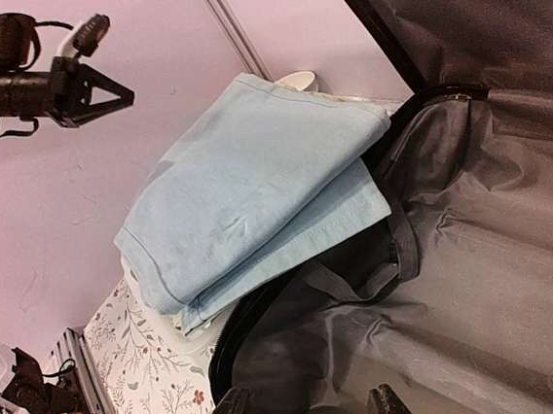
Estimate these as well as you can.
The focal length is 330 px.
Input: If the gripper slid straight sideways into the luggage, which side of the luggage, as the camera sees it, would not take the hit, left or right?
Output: Right.
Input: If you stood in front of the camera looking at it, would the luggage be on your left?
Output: Yes.
